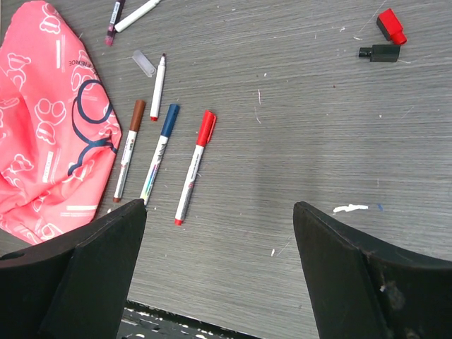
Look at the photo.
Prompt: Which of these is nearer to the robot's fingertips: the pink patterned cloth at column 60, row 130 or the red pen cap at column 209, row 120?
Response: the red pen cap

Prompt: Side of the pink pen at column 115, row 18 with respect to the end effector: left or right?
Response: left

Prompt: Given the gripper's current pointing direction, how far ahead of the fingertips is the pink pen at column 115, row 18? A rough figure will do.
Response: ~33 centimetres

